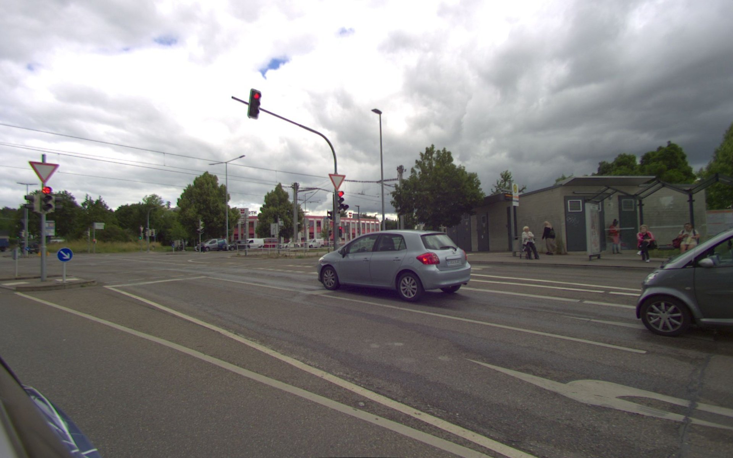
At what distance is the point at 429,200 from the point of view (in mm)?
23987

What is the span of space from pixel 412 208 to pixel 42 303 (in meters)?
23.2

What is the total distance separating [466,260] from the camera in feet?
28.2

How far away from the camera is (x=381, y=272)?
856 centimetres

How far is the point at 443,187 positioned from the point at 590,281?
14524mm

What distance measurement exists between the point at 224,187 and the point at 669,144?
200 ft

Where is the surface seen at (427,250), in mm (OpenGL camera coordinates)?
(1384, -459, -7930)

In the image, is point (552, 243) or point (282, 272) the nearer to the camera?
point (282, 272)

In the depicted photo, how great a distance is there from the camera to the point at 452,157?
2566 cm

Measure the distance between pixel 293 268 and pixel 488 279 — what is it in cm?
846

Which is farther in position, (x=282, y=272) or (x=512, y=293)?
(x=282, y=272)

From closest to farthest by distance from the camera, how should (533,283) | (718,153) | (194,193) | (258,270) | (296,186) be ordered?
(533,283) < (258,270) < (718,153) < (296,186) < (194,193)

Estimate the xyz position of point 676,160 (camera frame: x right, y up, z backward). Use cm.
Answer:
(2893, 602, -3490)

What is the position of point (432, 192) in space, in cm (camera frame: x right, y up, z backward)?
(467, 220, -2481)

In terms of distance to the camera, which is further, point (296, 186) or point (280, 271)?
point (296, 186)

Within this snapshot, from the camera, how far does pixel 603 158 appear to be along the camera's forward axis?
47.0 meters

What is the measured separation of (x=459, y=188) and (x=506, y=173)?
18255mm

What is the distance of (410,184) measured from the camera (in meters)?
26.7

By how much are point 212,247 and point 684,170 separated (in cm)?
5539

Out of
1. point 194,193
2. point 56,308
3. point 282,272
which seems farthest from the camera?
point 194,193

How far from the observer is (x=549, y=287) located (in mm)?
9027

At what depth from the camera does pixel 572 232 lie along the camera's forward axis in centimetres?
1906

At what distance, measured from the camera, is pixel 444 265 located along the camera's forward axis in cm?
793
